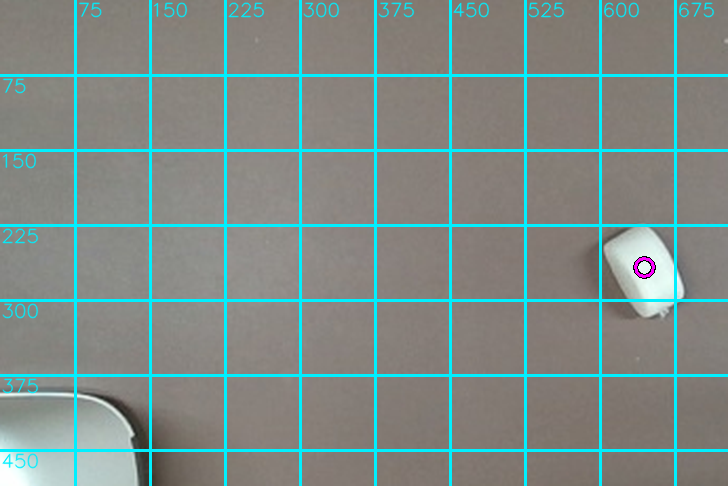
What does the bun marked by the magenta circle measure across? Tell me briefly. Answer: Close to 4.0 cm.
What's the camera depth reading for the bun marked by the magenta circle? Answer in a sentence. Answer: It's 56.5 cm away.
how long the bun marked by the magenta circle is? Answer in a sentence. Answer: I'd guess 6.7 cm.
